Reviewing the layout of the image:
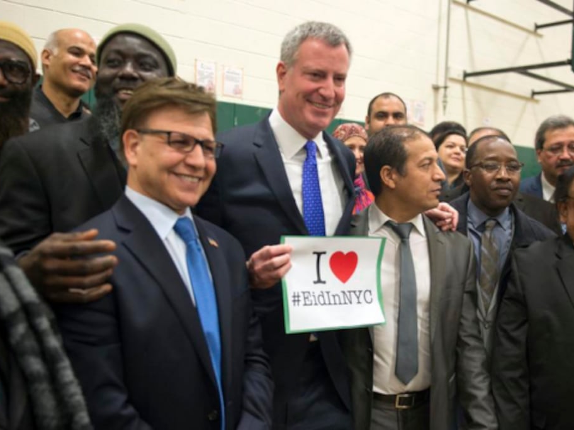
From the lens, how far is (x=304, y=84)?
2155 millimetres

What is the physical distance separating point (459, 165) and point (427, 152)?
243 centimetres

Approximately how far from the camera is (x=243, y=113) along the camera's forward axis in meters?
5.12

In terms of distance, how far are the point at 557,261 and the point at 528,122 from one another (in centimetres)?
710

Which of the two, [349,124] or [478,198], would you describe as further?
[349,124]

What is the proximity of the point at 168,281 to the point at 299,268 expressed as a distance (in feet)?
1.96

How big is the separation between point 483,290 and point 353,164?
2.81 ft

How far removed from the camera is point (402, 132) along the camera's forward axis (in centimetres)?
232

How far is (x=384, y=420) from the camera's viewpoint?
2.07m

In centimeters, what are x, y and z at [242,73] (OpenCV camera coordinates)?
(-44, -142, 515)

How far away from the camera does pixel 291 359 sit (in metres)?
2.04

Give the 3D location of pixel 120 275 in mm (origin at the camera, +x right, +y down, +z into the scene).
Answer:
(-452, 165, 1416)

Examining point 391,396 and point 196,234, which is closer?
point 196,234

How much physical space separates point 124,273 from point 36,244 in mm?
430

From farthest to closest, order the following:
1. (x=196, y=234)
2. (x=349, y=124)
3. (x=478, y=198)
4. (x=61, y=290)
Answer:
(x=349, y=124), (x=478, y=198), (x=196, y=234), (x=61, y=290)

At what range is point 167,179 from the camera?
1.53m

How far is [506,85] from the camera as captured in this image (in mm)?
8098

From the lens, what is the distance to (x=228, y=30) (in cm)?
505

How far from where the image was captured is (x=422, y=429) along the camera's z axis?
207 cm

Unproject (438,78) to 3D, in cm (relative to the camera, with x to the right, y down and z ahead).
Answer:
(215, -194, 712)

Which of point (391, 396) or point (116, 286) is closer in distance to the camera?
point (116, 286)

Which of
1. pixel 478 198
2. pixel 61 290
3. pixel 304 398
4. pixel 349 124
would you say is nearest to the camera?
pixel 61 290

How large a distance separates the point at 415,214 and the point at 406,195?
0.34ft
